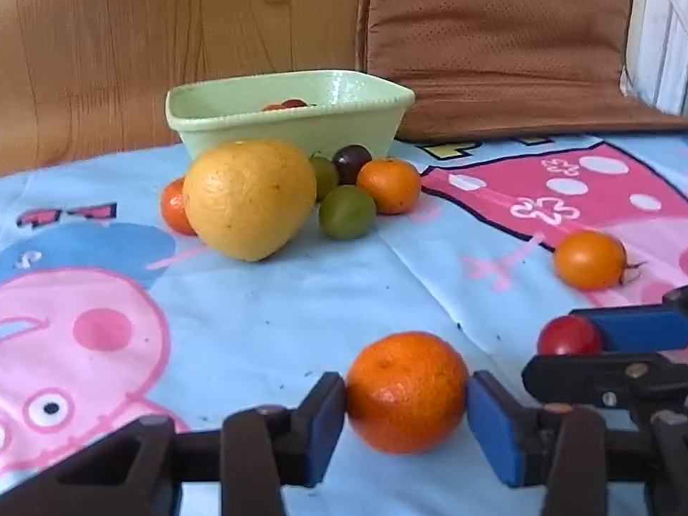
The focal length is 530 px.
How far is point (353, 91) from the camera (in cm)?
45.1
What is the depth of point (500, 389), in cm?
13.4
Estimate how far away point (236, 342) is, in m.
0.207
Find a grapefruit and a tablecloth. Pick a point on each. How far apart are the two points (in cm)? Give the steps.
Grapefruit: pixel (250, 198), depth ≈ 22.4 cm
Tablecloth: pixel (272, 314), depth ≈ 22.5 cm
Offset across the image ≈ 5.2 cm
Depth offset = 22.5 - 22.4 = 0.1 cm
Total distance = sqrt(offset across the image^2 + depth offset^2) = sqrt(5.2^2 + 0.1^2) = 5.2 cm
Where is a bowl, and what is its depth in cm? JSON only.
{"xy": [287, 115], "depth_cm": 30.7}
